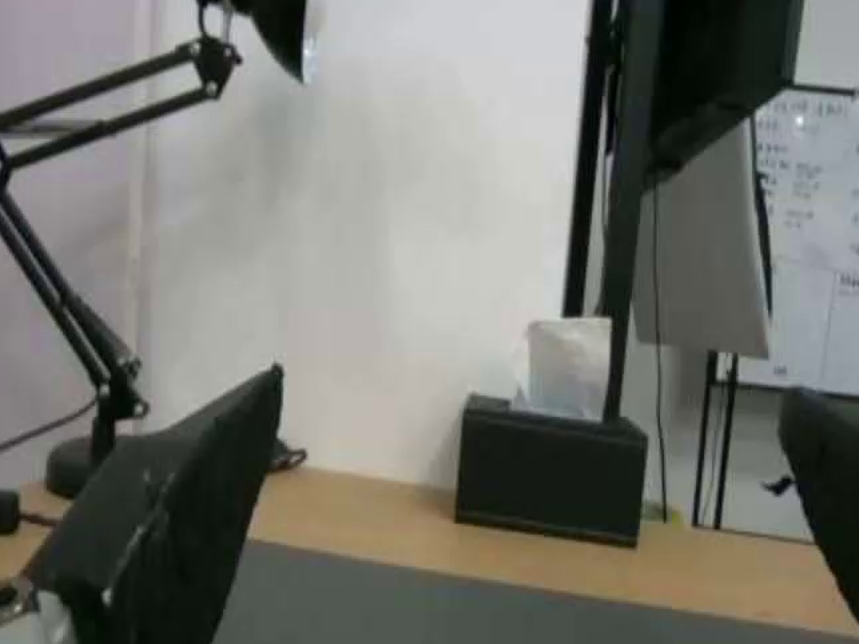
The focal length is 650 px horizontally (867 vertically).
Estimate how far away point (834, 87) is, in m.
2.670
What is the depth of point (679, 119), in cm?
89.4
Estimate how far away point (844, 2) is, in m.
2.685
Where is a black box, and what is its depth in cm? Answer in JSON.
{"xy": [535, 474], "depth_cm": 69.7}
